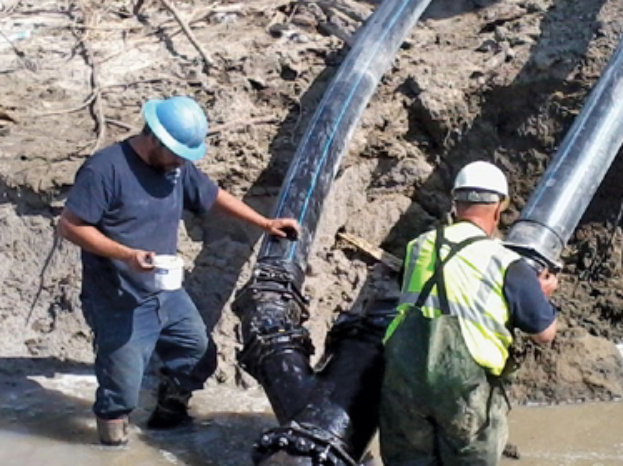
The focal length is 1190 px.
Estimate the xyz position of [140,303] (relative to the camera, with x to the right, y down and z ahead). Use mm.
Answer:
(-813, 337, 5632)

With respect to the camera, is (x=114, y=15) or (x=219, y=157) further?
(x=114, y=15)

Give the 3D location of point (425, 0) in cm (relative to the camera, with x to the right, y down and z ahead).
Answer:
(68, -140, 718)

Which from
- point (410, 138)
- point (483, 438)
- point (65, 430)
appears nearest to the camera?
point (483, 438)

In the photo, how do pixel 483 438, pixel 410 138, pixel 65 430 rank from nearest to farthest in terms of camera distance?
pixel 483 438
pixel 65 430
pixel 410 138

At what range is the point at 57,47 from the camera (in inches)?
321

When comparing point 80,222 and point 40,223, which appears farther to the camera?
point 40,223

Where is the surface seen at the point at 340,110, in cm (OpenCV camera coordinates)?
(16, -67, 652)

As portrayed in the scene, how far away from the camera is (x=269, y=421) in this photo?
20.4ft

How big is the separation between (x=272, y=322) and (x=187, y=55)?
2805mm

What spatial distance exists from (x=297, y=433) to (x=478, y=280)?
100cm

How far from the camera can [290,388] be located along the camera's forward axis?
5.42 m

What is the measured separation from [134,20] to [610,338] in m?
3.96

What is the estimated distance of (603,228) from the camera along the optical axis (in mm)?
7265

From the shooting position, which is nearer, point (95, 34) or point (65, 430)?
point (65, 430)

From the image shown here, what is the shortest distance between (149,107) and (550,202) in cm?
196

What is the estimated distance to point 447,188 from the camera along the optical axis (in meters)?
7.35

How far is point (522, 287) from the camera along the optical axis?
494 cm

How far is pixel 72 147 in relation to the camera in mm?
6894

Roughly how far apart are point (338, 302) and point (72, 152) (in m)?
1.77

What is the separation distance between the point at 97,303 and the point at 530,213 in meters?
2.11

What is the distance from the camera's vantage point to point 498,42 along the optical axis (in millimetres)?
7609

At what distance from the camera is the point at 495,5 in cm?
808
